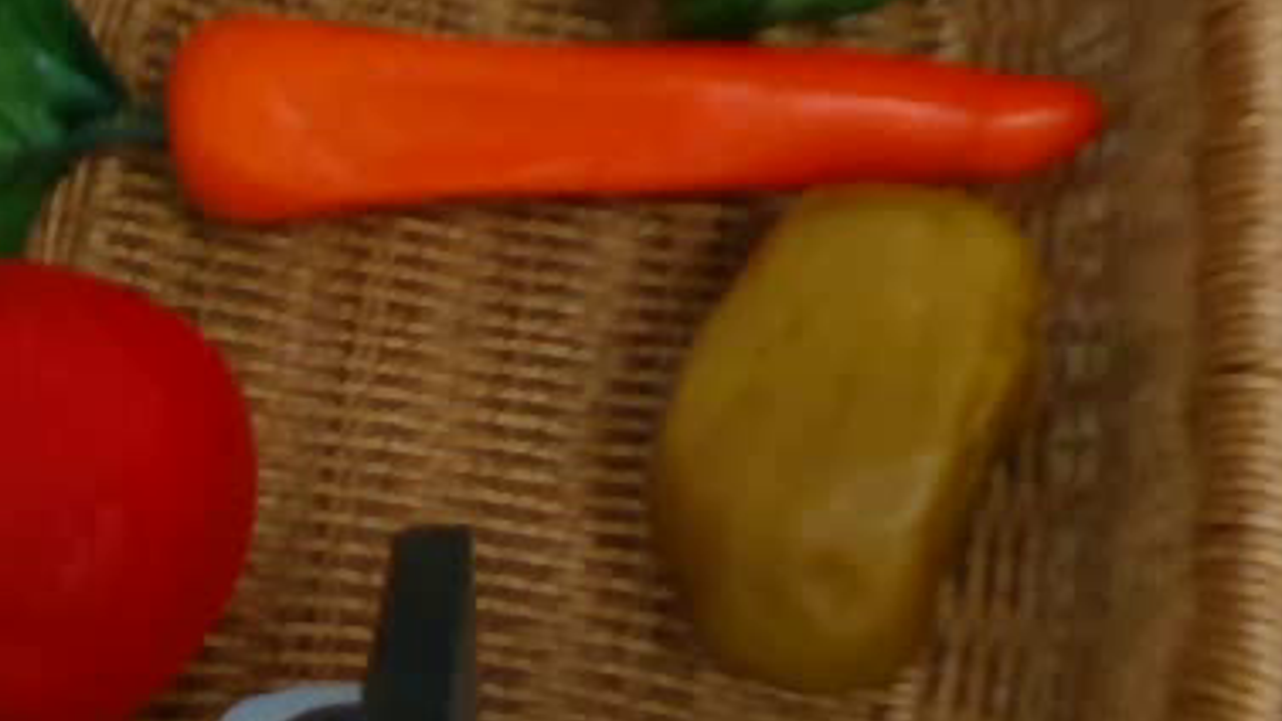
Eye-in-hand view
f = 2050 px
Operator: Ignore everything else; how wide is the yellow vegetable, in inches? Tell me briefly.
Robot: Around 2.1 in across.
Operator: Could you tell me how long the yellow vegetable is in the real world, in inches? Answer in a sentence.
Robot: My estimate is 3.6 in.
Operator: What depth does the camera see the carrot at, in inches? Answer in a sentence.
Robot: The camera is 14.9 in from the carrot.
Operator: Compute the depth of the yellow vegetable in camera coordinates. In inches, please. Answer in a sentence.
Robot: That's 13.6 in.
